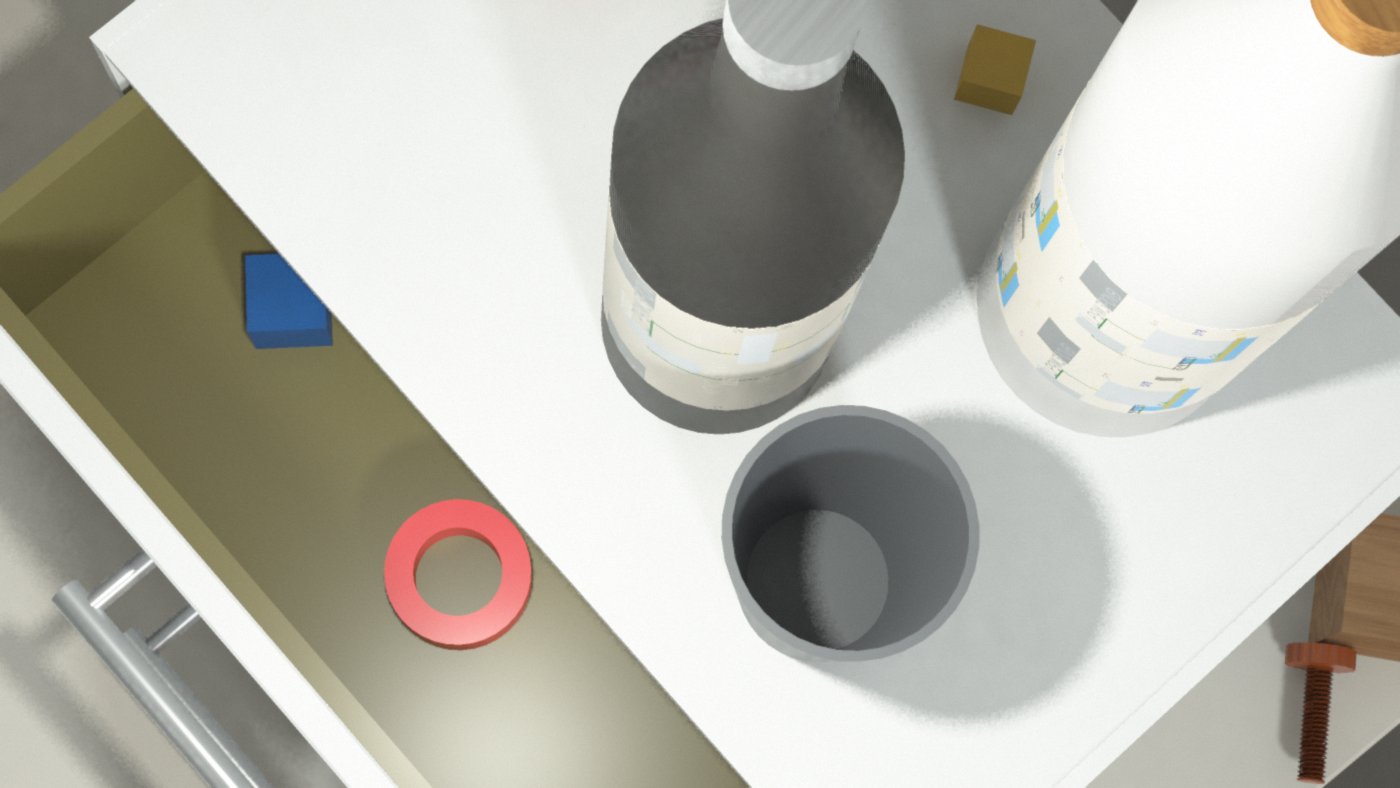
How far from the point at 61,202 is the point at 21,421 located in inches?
8.86

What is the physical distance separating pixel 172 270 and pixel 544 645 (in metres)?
0.197

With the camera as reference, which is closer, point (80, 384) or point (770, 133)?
point (770, 133)

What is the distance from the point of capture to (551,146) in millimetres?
888

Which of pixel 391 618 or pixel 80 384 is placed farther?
pixel 391 618

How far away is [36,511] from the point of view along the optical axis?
1.125m

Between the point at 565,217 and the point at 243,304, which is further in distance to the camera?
the point at 243,304

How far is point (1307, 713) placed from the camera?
1119 millimetres

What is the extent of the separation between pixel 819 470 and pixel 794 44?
0.258 m

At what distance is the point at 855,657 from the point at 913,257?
18.0cm

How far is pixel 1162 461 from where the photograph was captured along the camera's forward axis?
34.54 inches

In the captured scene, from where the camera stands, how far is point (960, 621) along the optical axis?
2.832ft

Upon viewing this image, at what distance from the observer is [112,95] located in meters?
1.163

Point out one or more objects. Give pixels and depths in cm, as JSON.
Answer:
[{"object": "cup", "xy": [848, 535], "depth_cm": 86.3}, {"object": "bolt", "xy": [1317, 700], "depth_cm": 111.6}]

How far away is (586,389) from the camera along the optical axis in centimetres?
87.2

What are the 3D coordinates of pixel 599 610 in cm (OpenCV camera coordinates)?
(-3.2, 6.9, 85.8)

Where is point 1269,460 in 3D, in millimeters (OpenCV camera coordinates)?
(185, 22, 879)

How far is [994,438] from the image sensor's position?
0.876 metres
